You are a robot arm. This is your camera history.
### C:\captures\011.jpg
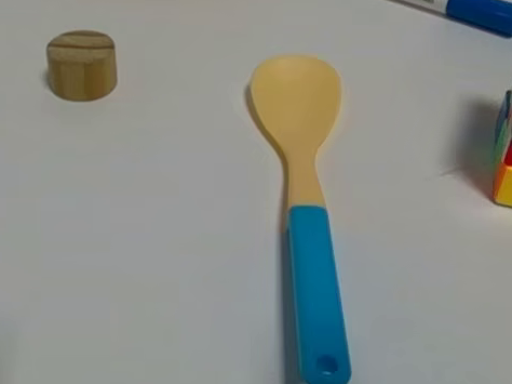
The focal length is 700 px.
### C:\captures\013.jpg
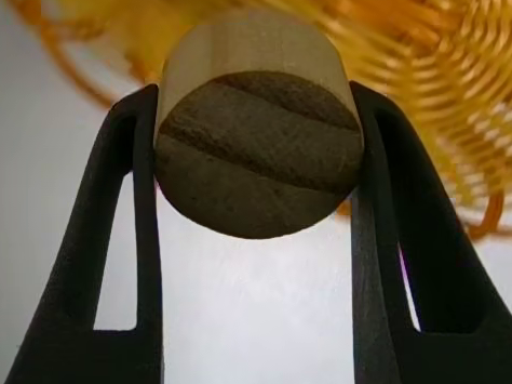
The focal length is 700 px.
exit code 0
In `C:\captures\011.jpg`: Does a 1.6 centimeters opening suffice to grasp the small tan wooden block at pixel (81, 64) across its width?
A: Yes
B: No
B
